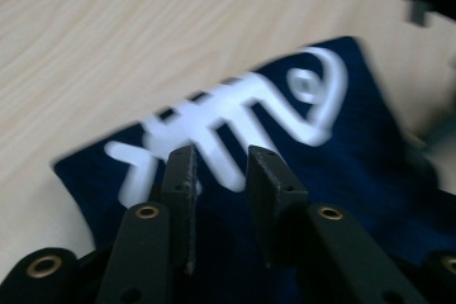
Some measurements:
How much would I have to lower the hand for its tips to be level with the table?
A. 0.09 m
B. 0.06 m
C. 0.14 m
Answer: B
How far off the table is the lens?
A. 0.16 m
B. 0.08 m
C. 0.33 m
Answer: A
